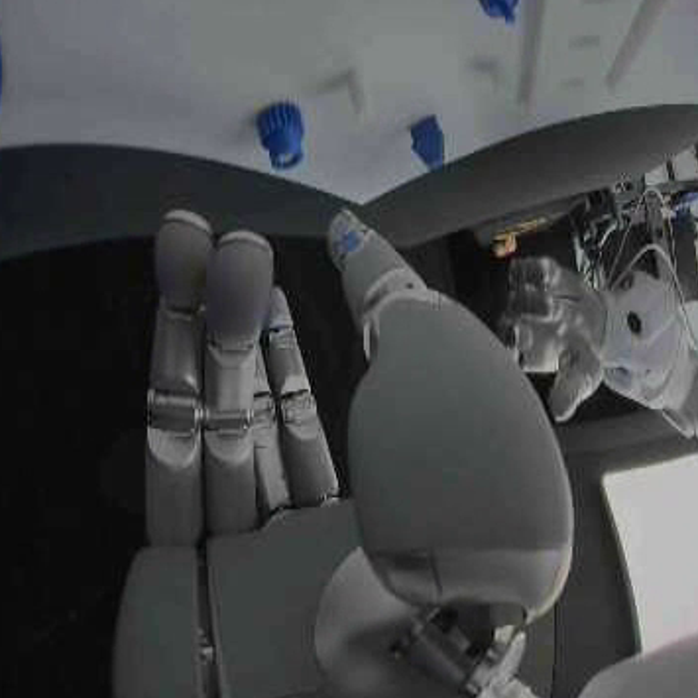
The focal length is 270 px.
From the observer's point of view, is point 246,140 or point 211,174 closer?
point 246,140

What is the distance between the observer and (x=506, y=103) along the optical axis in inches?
5.11

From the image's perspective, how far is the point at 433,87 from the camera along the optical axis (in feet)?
0.37

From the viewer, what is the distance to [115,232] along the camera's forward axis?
144 mm

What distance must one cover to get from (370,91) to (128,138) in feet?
0.37

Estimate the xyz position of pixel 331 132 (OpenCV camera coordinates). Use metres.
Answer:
(-0.010, -0.101, 0.136)

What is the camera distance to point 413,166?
8.26 inches

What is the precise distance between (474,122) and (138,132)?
20.4cm

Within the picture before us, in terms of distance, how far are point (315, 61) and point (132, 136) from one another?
0.08m

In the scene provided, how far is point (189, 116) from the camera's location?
8.4 centimetres

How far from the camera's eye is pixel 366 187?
232 millimetres

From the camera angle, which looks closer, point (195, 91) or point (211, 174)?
point (195, 91)

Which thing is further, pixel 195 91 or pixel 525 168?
pixel 525 168

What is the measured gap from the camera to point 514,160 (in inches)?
9.44

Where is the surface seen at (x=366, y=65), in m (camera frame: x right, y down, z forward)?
(0.009, -0.100, 0.091)

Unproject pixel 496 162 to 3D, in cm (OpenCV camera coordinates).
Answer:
(16.5, -16.6, 24.3)

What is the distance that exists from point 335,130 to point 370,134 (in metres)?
0.03

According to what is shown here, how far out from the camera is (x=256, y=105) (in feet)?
0.31

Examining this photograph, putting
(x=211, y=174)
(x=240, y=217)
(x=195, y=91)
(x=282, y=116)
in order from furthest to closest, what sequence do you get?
(x=240, y=217), (x=211, y=174), (x=282, y=116), (x=195, y=91)

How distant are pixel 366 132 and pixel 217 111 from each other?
92 millimetres

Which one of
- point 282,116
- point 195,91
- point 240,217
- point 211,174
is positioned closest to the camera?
point 195,91

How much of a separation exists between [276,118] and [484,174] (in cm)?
28.0

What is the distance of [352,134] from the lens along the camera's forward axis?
0.471ft
